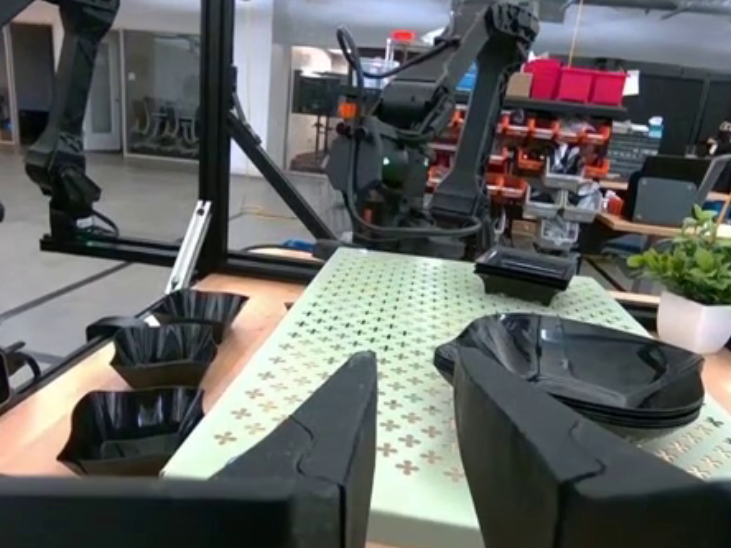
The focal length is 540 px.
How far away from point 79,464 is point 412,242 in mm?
358

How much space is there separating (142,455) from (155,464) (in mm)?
18

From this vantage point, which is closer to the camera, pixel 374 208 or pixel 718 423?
pixel 718 423

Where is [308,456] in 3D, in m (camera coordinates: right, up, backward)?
(-0.007, -0.022, -0.062)

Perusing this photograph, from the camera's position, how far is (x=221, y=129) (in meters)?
0.77

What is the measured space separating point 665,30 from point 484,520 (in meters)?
5.29

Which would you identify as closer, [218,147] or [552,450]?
[552,450]

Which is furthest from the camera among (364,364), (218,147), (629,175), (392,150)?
(629,175)

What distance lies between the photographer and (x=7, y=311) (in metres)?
2.45

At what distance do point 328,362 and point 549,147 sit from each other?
7.452 feet

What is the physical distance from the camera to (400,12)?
4669mm

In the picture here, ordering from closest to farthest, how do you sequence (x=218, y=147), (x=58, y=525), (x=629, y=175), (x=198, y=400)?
(x=58, y=525), (x=198, y=400), (x=218, y=147), (x=629, y=175)

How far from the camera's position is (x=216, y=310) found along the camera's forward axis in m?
0.60

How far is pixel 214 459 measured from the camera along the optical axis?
167 mm

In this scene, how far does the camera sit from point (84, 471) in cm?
33.1

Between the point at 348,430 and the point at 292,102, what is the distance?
5056 mm

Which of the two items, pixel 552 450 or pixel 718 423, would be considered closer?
pixel 552 450

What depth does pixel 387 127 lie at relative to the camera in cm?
55.6

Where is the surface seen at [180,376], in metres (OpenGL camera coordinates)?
(-0.162, -0.089, -0.460)

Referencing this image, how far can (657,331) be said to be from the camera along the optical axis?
73.1 centimetres

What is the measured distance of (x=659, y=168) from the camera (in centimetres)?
229.7

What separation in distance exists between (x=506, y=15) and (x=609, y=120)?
1.86 metres

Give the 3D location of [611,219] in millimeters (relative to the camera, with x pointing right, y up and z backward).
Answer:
(1062, 235, -2298)
